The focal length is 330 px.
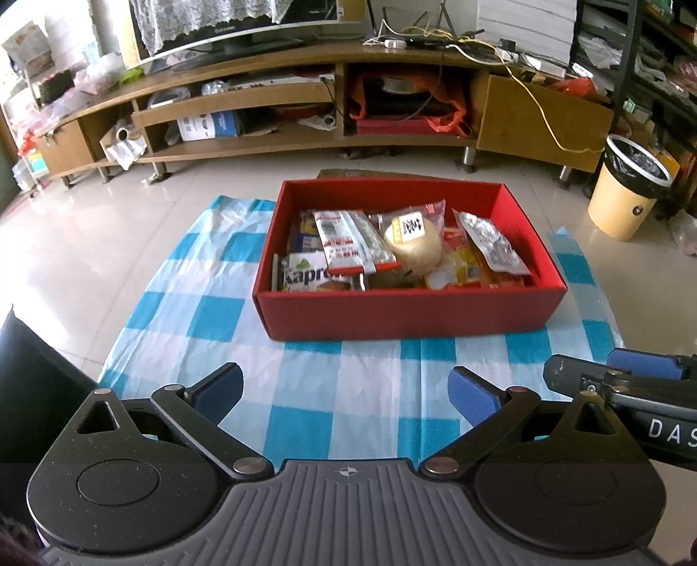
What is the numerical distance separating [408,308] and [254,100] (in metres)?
0.811

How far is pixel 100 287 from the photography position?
2.468ft

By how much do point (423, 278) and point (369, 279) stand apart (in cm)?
6.0

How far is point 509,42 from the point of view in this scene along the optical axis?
696 millimetres

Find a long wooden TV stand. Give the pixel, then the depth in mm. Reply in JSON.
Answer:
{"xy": [305, 113], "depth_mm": 982}

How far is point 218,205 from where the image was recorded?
468 mm

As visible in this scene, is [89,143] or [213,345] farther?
[89,143]

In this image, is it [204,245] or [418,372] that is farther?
[204,245]

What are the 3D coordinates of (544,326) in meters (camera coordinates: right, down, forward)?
(0.217, 0.035, 0.312)

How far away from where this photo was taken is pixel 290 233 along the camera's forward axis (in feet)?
1.200

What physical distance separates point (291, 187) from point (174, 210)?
75.3 cm

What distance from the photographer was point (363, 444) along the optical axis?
0.249m

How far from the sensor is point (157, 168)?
3.324 feet

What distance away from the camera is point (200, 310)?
1.099ft

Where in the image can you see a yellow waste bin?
[627, 192]

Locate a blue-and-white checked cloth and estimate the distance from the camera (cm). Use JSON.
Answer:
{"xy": [331, 414], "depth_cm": 26.6}

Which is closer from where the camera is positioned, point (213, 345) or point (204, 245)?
point (213, 345)

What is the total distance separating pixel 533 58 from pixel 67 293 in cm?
164.2

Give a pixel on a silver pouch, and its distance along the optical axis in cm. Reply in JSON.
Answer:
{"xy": [492, 244], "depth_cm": 29.5}

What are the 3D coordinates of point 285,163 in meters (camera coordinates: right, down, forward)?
(-0.209, -0.448, 1.035)

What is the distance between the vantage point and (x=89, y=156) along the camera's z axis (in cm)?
98.5

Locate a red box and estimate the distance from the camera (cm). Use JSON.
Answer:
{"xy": [392, 314], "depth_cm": 27.7}

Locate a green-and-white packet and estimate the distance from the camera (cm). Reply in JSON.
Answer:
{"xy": [305, 274], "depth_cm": 29.2}
